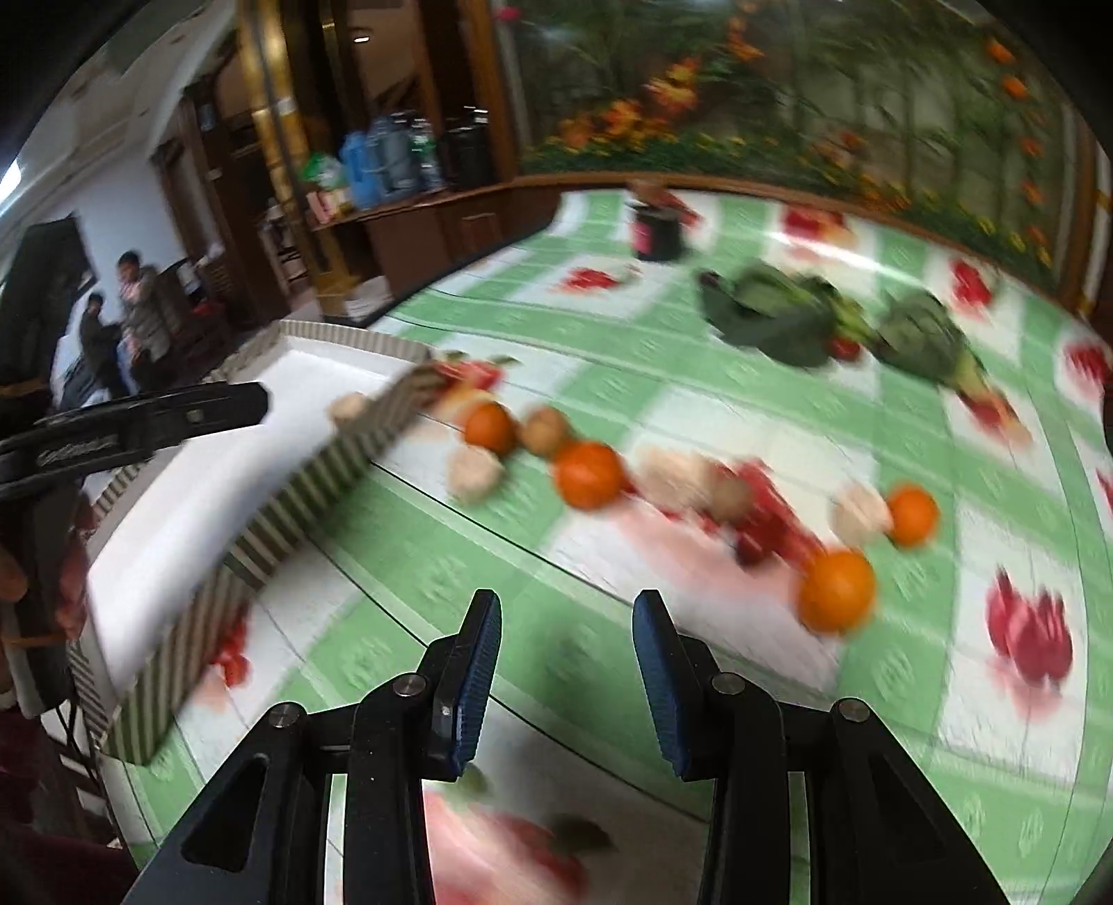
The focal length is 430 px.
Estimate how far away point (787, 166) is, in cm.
76.7
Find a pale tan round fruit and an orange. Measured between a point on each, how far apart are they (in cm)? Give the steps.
Pale tan round fruit: at (547, 431), depth ≈ 21.0 cm
Orange: at (840, 583), depth ≈ 12.8 cm
Gap across the image ≈ 12.4 cm
Depth gap = 21.0 − 12.8 = 8.2 cm
Total distance = √(gap across the image² + depth gap²) = √(12.4² + 8.2²) = 14.9 cm
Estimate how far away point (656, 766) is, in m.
0.124
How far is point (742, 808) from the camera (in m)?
0.045
